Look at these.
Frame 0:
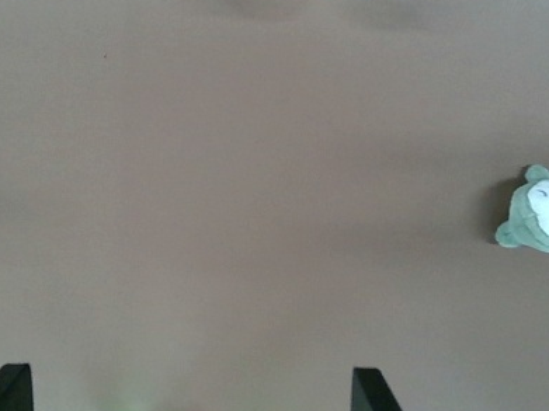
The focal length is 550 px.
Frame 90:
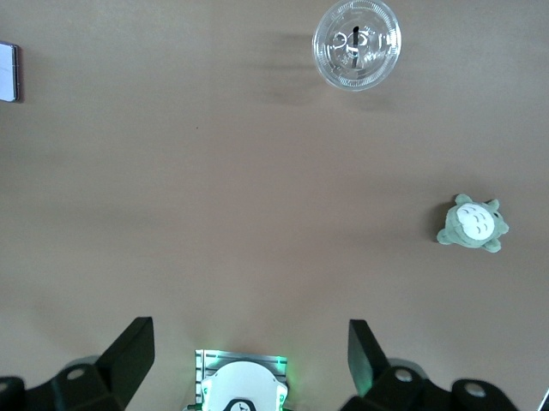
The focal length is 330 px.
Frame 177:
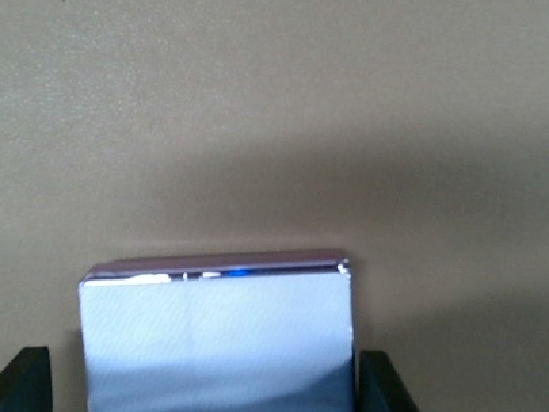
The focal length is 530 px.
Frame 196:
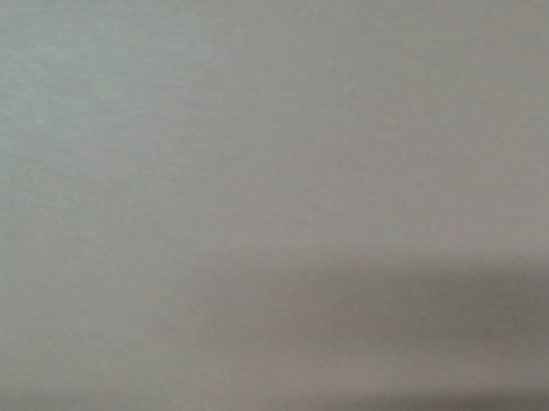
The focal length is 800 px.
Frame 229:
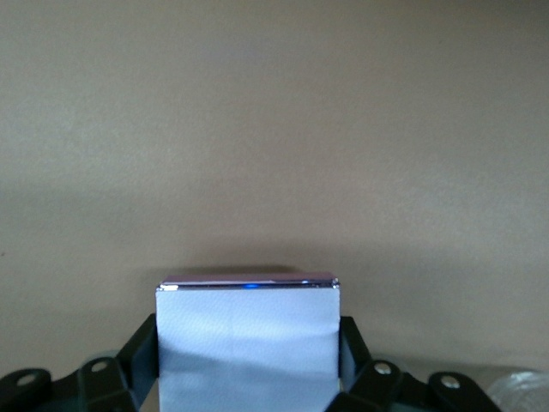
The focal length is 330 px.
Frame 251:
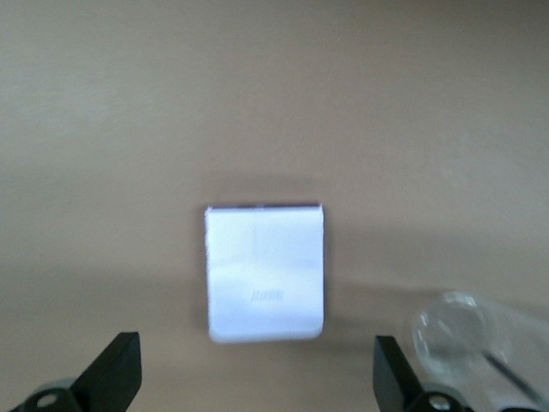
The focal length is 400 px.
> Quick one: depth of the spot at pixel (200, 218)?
About 10.6 inches.
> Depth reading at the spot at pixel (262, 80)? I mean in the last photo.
About 10.3 inches.
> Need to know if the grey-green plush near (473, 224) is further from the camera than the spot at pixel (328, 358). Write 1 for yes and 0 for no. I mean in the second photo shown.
0
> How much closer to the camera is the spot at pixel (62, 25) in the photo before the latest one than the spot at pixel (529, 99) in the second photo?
14.3 inches.
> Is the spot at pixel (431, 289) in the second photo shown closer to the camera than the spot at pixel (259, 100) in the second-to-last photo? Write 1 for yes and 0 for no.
0
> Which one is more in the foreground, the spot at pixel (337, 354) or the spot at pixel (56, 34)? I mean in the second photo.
The spot at pixel (56, 34).
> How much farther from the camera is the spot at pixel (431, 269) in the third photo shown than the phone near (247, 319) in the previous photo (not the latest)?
0.9 inches.
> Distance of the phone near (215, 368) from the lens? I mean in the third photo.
About 5.8 inches.
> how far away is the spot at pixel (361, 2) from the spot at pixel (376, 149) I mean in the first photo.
About 6.0 inches.
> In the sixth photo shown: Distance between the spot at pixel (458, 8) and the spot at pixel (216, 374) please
About 11.9 inches.
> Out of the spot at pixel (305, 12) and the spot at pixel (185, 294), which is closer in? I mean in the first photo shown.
The spot at pixel (305, 12).
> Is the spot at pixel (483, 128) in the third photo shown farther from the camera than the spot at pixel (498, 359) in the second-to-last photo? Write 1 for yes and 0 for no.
0
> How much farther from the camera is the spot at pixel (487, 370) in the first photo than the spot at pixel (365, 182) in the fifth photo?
20.9 inches.
